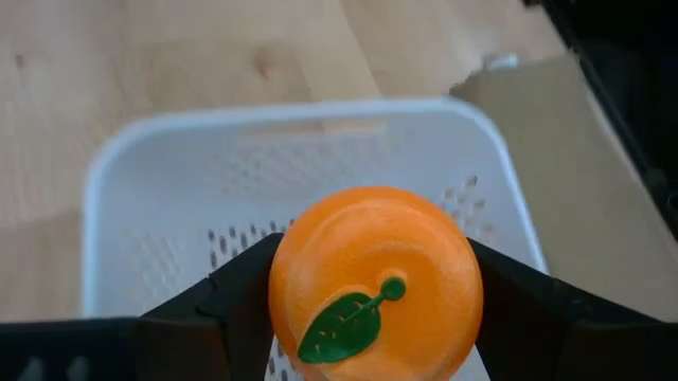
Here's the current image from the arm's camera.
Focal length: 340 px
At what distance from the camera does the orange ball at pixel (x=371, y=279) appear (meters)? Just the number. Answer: 0.072
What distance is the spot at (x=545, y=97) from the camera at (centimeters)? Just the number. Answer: 23.3
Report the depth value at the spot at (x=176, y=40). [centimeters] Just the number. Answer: 20.5
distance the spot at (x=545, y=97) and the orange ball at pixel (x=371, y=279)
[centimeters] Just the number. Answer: 22.5
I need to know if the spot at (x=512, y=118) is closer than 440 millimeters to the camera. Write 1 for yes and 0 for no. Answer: 1
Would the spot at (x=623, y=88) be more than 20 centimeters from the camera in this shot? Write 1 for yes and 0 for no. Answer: 1
